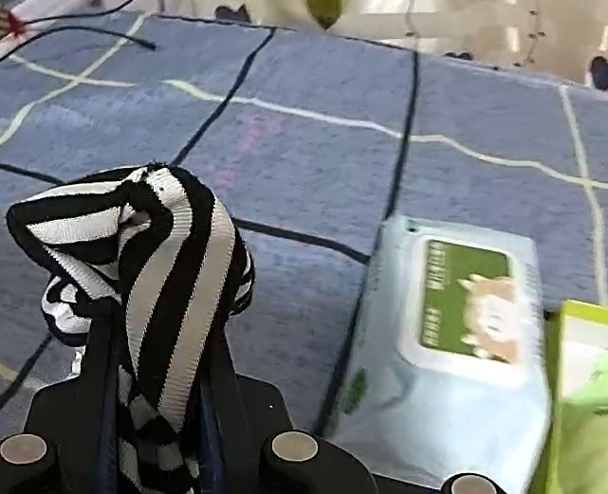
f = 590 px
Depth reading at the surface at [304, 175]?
43.8 cm
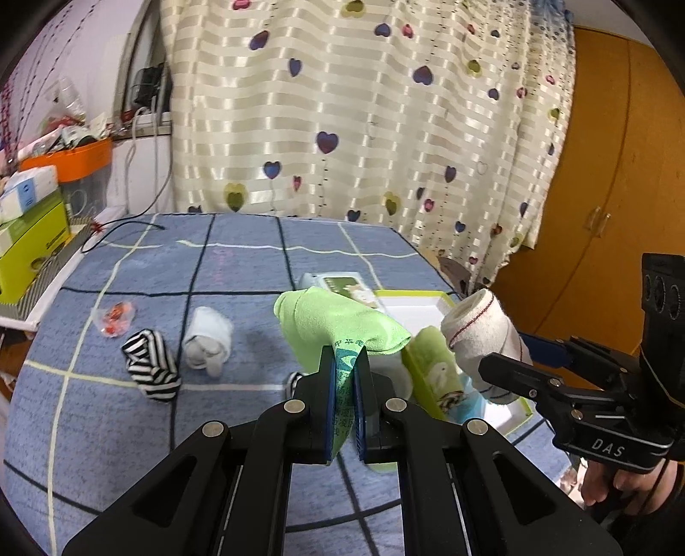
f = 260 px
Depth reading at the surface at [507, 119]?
63.7 cm
